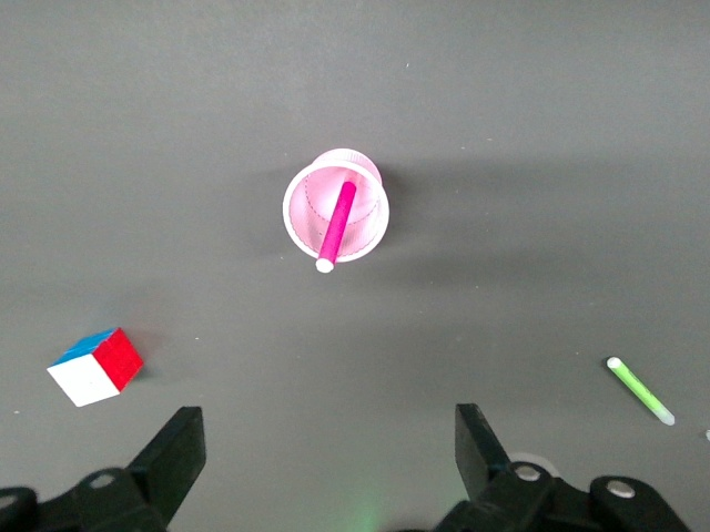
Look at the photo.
**Question:** Taking the spot at pixel x=404, y=82 as the reference, how far behind it is the spot at pixel x=304, y=254 in depth? Tell me briefly.
**Answer:** by 7.4 centimeters

**Question:** From this vantage point, how far off is the spot at pixel x=637, y=255? Tell me briefly.
**Answer:** Somewhere near 47.6 centimeters.

**Question:** distance camera the spot at pixel x=33, y=356
Tell me briefly.
**Answer:** Looks like 55.4 centimeters.

